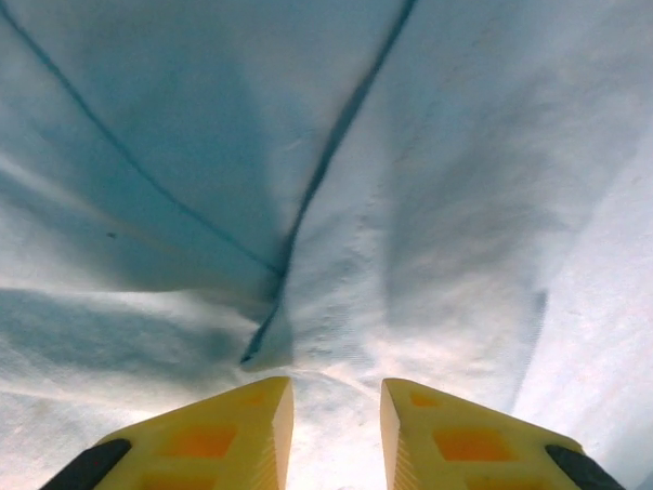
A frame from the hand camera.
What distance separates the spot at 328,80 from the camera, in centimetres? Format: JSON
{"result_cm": 8.1}
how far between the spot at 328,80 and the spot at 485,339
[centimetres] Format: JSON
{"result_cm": 10.5}
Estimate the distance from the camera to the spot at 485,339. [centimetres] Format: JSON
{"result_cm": 14.4}
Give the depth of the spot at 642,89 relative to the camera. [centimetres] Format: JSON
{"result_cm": 10.3}
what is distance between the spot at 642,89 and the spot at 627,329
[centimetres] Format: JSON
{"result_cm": 10.8}
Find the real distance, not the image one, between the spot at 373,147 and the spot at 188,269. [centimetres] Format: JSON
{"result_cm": 4.9}
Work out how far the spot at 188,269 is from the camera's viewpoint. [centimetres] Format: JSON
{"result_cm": 9.4}
